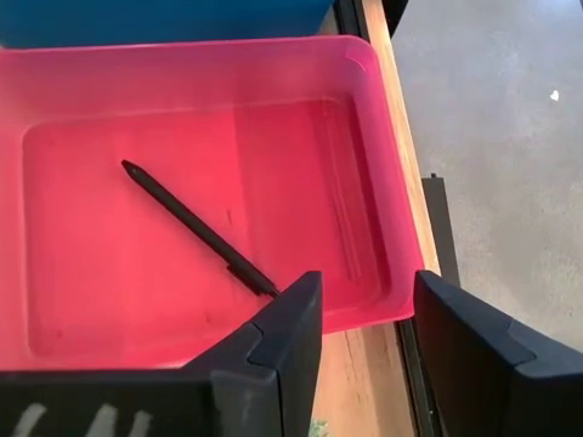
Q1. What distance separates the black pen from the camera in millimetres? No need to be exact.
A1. 275 mm.

